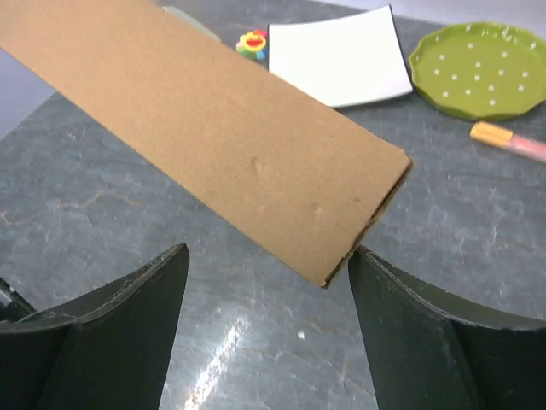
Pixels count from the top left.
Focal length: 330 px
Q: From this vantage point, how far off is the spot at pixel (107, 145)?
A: 0.547 meters
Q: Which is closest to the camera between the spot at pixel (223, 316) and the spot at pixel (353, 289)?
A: the spot at pixel (353, 289)
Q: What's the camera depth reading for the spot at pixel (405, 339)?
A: 0.087 meters
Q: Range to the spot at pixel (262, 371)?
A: 0.343 meters
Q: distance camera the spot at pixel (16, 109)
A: 0.652 meters
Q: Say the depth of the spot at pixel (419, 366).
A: 0.079 meters
